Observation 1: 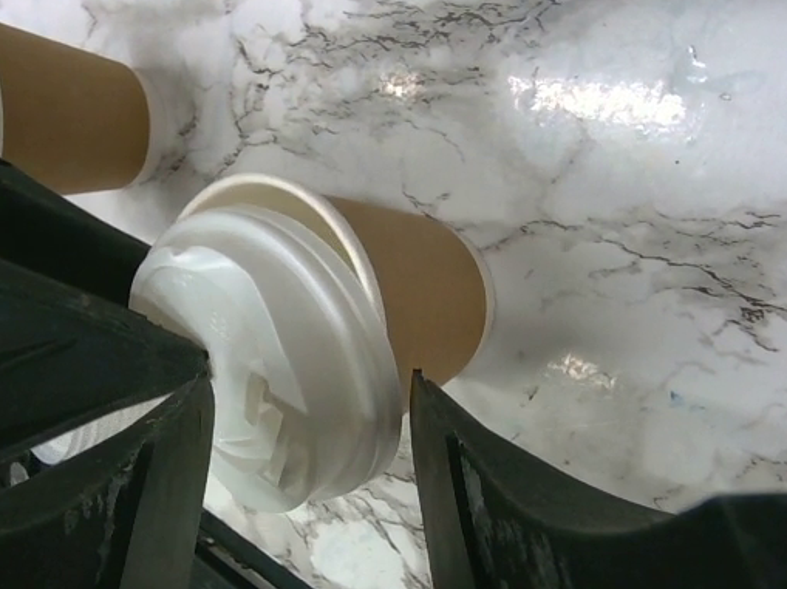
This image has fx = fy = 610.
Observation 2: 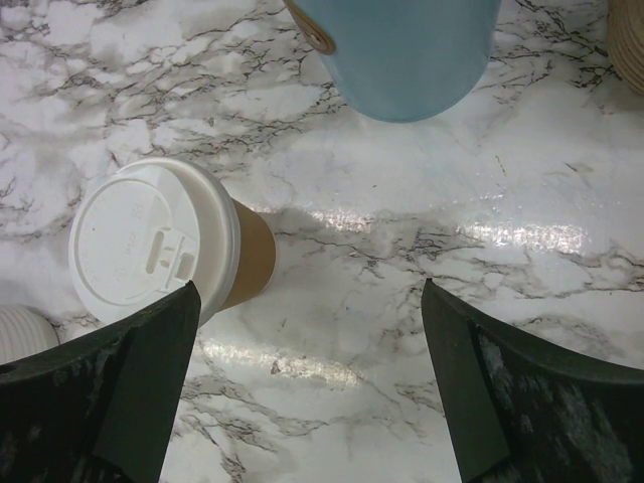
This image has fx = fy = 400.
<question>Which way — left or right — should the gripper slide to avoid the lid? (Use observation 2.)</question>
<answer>right</answer>
